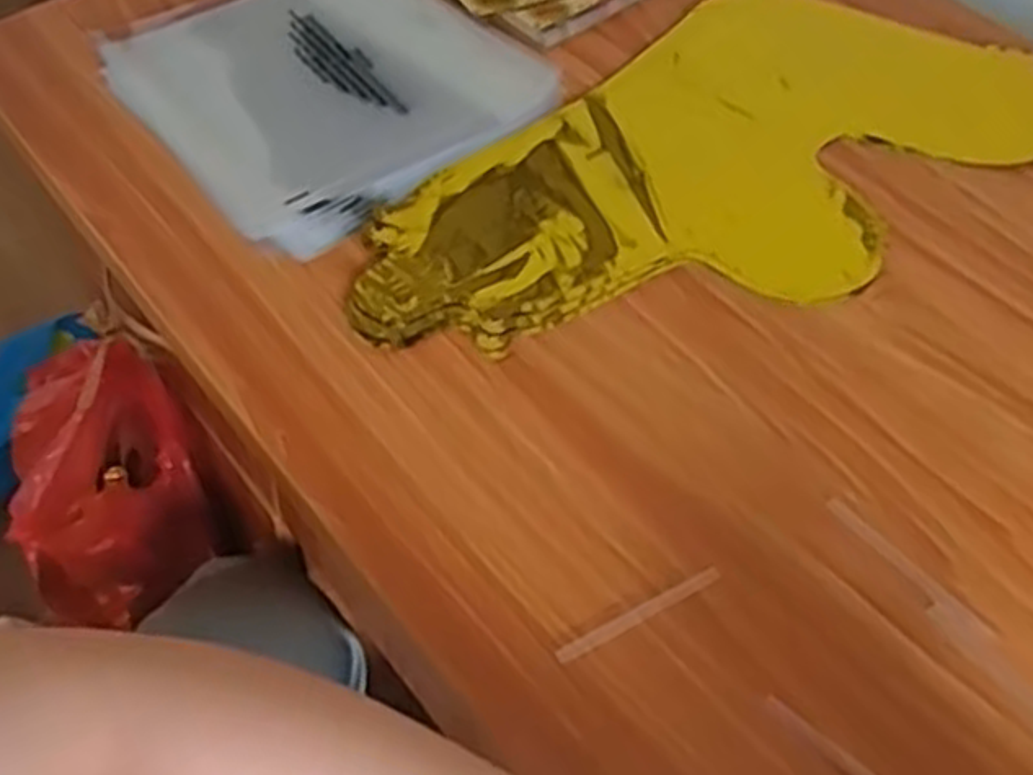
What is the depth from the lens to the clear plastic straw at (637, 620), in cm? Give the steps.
Edges: (556, 660), (718, 572)
Actual size parallel to the image plane ≈ 7.6 cm
Size in the image = sqrt((718 - 556)^2 + (660 - 572)^2) = 184 px
Focal length ≈ 1100 px
Depth = focal length * actual size / size in the image = 1100 * 7.6 / 184 = 45.4 cm
